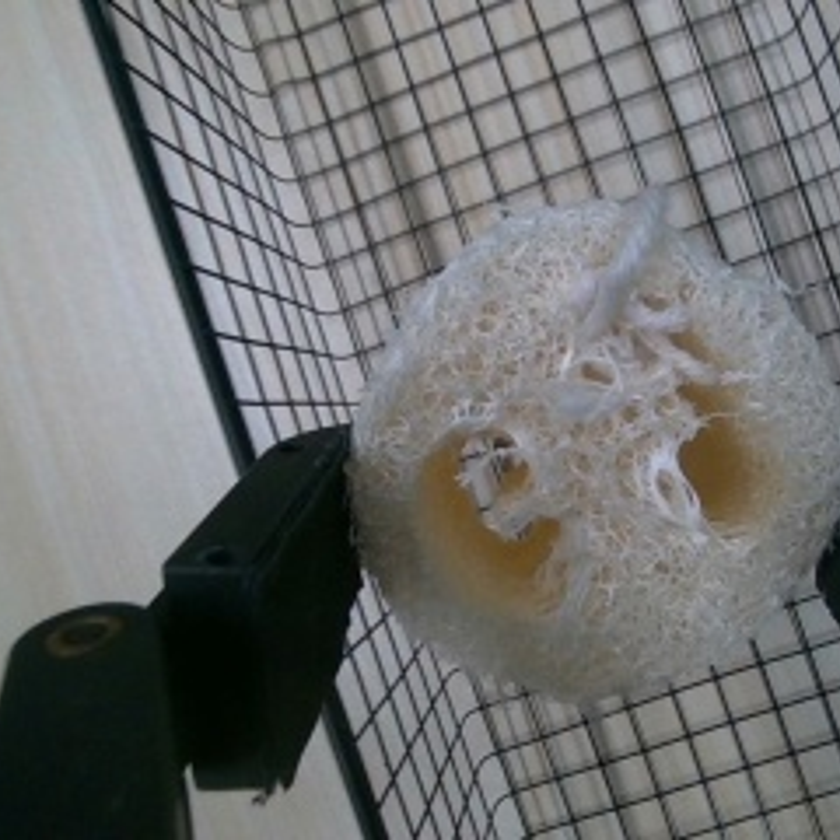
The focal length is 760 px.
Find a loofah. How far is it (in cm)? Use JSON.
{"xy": [603, 463], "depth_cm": 7.5}
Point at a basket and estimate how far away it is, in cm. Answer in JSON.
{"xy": [344, 127], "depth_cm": 21.4}
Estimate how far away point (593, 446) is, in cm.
7.4
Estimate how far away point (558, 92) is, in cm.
20.9
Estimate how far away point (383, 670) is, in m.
0.216
